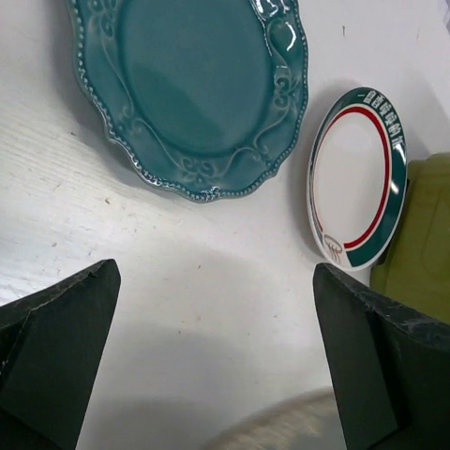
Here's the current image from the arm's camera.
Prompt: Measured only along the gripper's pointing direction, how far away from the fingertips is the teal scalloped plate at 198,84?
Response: 17.1 centimeters.

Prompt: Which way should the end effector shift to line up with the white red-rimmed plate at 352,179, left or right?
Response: Right.

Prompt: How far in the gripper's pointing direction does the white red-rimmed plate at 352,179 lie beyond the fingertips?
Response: 22.7 centimeters.

